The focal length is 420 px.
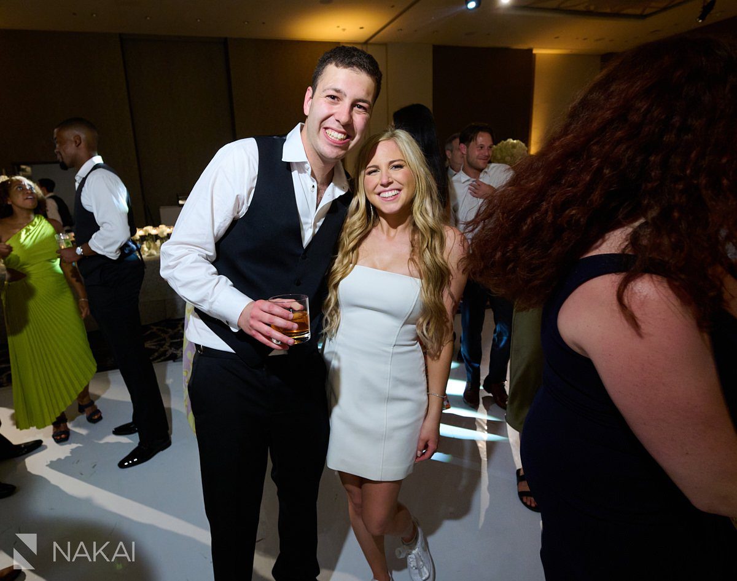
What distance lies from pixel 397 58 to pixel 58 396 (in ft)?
28.0

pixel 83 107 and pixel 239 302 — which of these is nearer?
pixel 239 302

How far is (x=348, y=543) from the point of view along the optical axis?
1862 mm

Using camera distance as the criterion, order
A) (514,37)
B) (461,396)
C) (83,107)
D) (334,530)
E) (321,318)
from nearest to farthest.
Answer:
(321,318) < (334,530) < (461,396) < (83,107) < (514,37)

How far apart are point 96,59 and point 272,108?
2911 mm

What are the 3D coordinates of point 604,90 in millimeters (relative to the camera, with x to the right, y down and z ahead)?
(428, -363, 768)

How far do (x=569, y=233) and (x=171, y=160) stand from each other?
27.8 feet

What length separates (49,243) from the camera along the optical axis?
257 cm

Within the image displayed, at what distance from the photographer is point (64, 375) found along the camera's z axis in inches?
104

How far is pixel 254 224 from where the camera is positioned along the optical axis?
127 centimetres

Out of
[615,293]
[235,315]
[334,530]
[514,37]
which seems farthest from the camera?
[514,37]

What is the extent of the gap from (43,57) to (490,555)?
905 cm

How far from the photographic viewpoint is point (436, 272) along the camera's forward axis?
1.46m

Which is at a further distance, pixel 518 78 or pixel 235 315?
pixel 518 78

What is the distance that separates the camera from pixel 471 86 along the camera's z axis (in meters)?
9.38

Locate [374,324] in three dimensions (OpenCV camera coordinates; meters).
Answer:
(0.02, 0.11, 1.43)

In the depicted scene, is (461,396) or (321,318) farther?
(461,396)

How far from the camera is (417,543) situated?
1.67 meters

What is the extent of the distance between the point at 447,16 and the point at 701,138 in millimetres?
8071

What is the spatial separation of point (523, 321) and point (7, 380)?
4.10 metres

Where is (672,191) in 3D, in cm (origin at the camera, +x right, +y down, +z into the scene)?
(48, -15, 66)

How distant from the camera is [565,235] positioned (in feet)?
2.52

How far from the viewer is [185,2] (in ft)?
19.5
